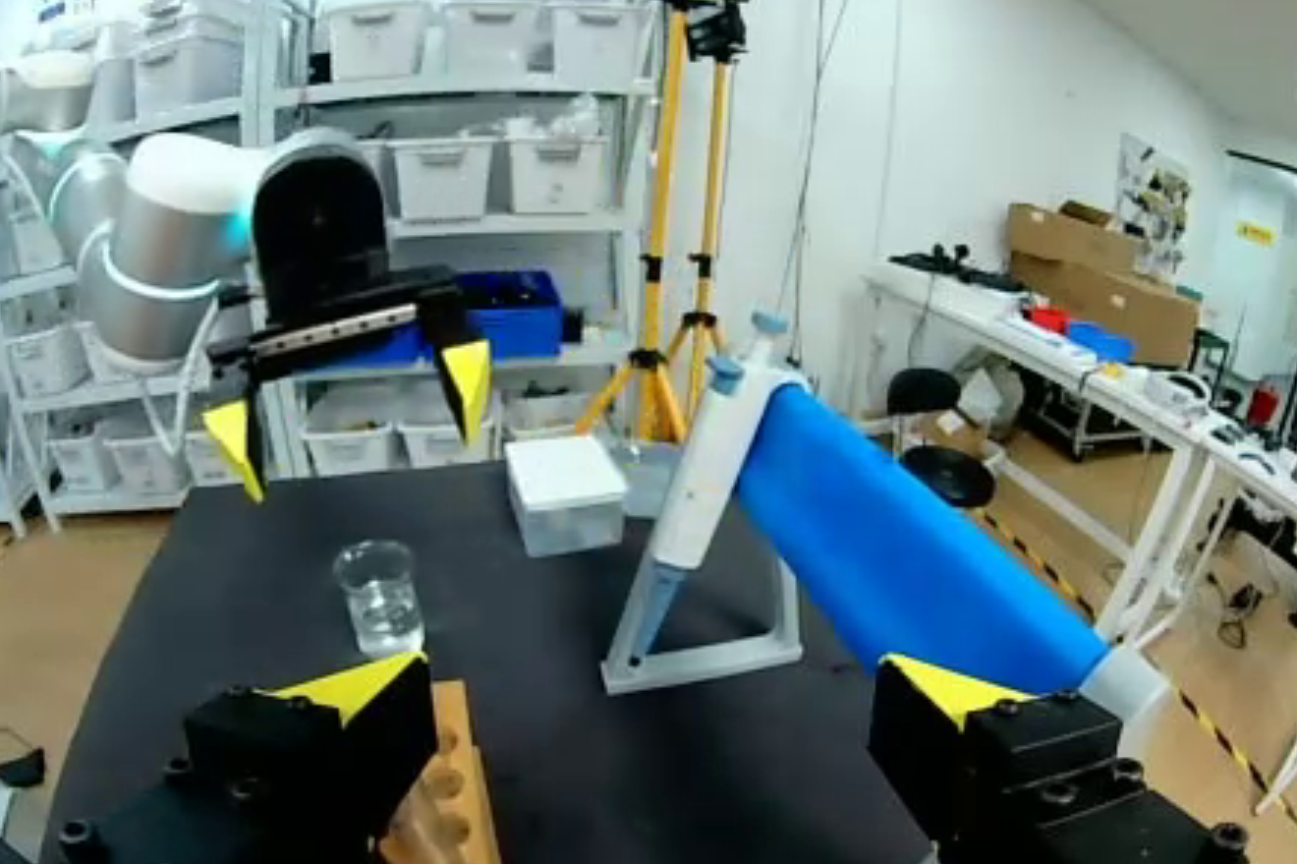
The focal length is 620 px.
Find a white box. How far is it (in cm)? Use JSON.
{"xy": [564, 479], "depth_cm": 62.0}
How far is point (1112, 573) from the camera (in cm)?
183.4
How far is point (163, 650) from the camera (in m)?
0.409
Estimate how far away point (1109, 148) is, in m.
2.820
